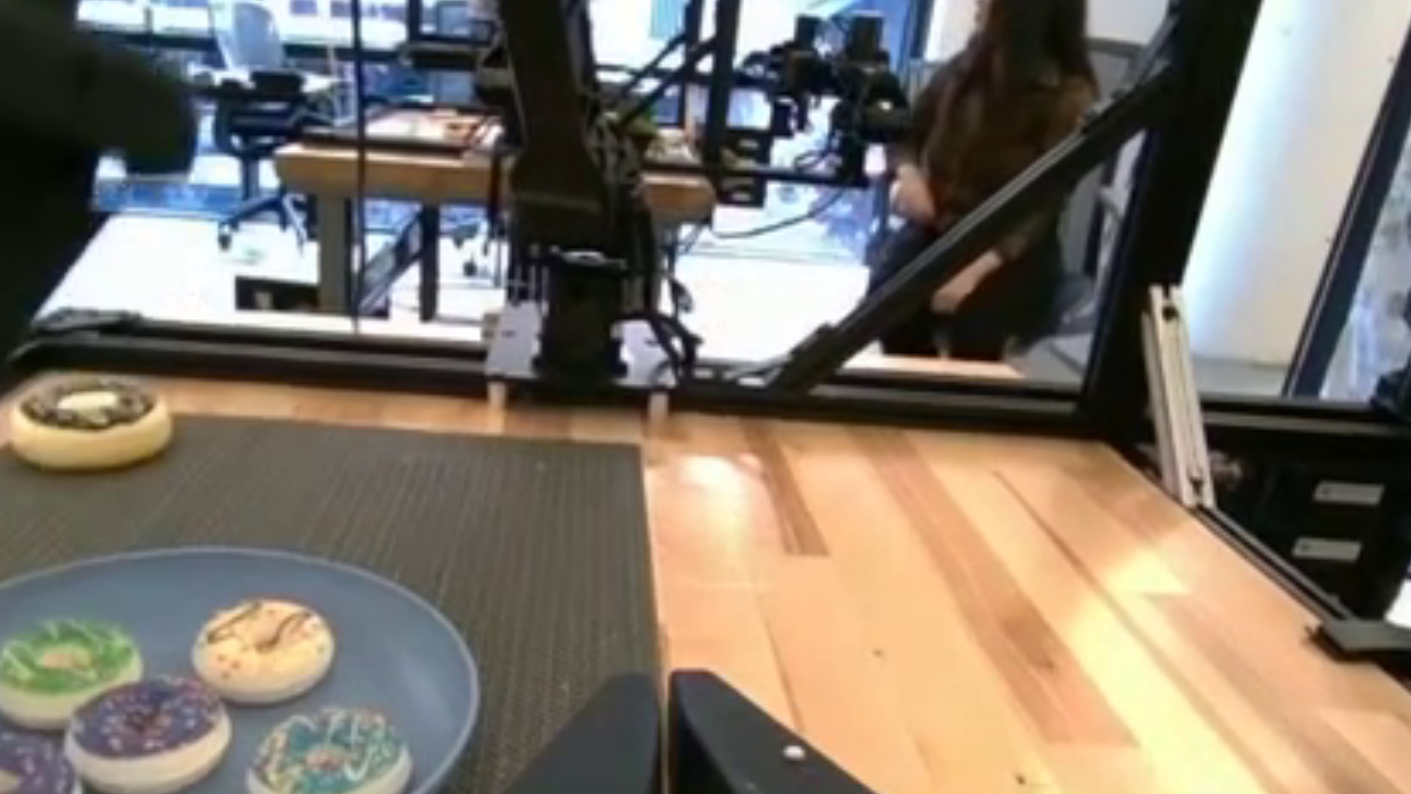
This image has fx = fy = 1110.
the white donut at pixel (264, 649) aperture needed - 1.9 in
